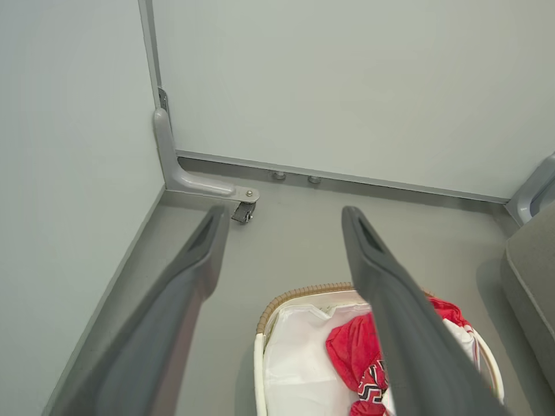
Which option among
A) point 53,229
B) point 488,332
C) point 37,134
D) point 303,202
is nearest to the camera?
point 37,134

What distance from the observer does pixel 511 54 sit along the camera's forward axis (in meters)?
0.524

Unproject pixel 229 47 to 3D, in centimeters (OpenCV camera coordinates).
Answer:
(-9.3, -31.3, 53.9)

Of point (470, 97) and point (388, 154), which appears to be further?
point (388, 154)

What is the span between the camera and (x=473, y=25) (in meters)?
0.494

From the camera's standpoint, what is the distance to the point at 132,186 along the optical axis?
0.473m

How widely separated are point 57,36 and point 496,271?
0.924 m

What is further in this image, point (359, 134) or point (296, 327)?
point (359, 134)

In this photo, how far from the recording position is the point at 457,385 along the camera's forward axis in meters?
0.053

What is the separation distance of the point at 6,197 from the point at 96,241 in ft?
0.535

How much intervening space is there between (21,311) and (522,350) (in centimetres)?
81.3

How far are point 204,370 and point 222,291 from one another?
139 mm

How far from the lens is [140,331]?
6.2cm

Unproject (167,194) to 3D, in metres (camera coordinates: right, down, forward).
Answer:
(-0.274, -0.034, 0.711)

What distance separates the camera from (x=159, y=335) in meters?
0.062

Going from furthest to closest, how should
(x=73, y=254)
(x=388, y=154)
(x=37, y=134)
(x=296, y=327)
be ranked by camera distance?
1. (x=388, y=154)
2. (x=296, y=327)
3. (x=73, y=254)
4. (x=37, y=134)

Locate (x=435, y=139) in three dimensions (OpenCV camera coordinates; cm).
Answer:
(37.3, -16.2, 66.2)

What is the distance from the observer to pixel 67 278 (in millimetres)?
343

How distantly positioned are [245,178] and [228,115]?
20.7 centimetres

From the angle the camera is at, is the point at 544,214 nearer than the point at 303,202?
Yes

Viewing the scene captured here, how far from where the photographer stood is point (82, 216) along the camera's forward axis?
1.164 feet

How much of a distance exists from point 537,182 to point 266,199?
0.708 metres

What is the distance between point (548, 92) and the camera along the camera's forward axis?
0.570m
